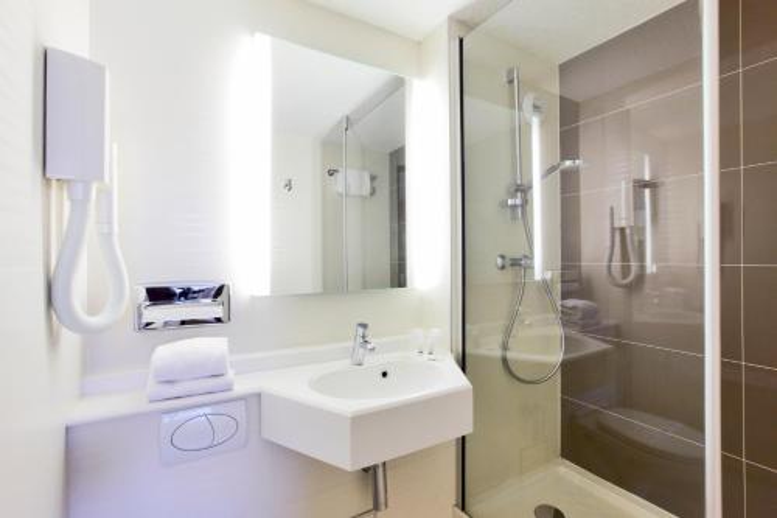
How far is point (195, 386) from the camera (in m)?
1.052
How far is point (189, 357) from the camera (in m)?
1.069
